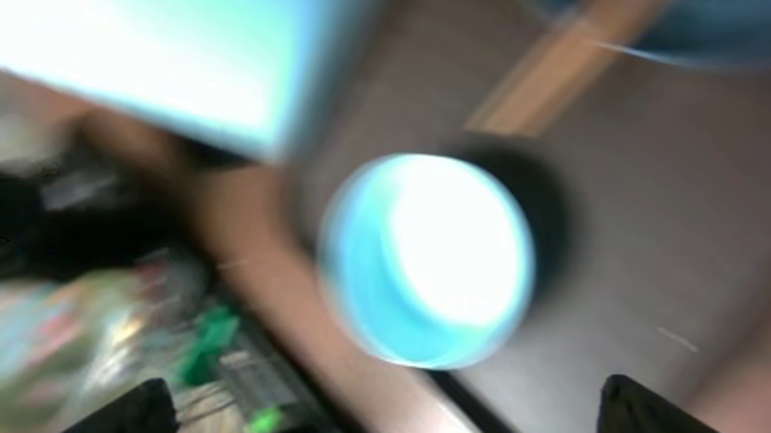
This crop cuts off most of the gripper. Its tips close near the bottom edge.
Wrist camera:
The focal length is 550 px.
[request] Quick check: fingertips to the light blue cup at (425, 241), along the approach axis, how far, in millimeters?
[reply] roughly 247 millimeters
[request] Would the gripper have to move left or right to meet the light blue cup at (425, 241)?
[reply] right
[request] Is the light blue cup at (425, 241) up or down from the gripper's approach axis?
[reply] down
